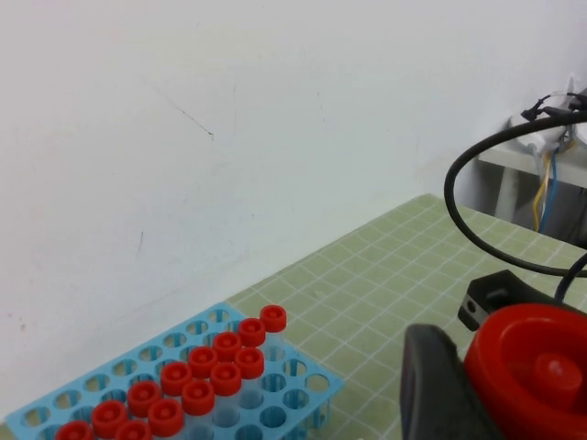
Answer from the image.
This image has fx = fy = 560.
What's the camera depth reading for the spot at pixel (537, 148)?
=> ~110.5 centimetres
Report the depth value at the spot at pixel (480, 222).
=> ~100.5 centimetres
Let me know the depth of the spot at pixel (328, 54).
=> ~73.7 centimetres
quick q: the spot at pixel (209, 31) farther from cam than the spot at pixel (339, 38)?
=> no
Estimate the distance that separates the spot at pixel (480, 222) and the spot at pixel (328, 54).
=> ~44.9 centimetres
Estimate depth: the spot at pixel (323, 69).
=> ~74.0 centimetres
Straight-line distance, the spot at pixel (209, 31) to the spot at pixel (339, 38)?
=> ~21.9 centimetres
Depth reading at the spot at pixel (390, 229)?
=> ~97.1 centimetres
